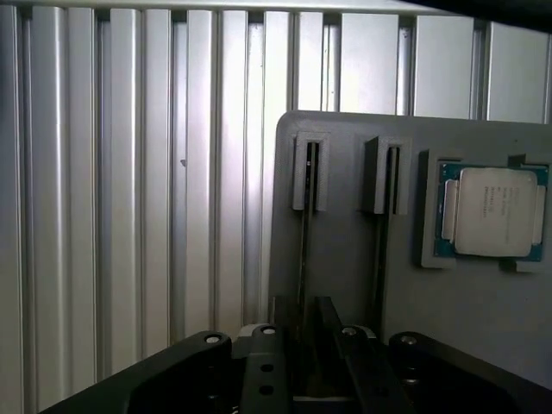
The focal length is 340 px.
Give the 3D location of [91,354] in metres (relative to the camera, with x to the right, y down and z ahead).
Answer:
(-0.100, 0.078, 0.183)

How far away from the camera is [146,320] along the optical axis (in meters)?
0.184

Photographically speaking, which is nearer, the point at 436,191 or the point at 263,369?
the point at 263,369

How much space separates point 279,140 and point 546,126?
0.138 metres

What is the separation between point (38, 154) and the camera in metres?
0.179

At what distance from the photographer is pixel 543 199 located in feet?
0.530

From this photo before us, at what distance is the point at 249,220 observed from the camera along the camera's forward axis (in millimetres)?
182

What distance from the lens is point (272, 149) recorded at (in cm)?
17.9

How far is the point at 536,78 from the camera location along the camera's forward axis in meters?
0.178

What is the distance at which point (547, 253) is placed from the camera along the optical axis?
0.165 meters

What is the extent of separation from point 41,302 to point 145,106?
0.120 m

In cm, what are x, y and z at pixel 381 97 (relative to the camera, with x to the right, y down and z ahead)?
(5.6, -6.0, 17.8)

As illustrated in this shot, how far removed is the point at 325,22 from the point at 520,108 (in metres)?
0.113

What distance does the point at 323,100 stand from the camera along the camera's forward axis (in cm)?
18.0

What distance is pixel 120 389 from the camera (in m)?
0.077

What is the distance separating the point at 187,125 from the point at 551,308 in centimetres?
21.4

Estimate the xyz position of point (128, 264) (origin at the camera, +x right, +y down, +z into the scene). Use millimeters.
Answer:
(-79, 29, 182)

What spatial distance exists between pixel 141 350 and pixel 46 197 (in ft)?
0.319

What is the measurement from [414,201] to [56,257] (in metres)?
0.191

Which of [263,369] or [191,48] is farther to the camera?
[191,48]
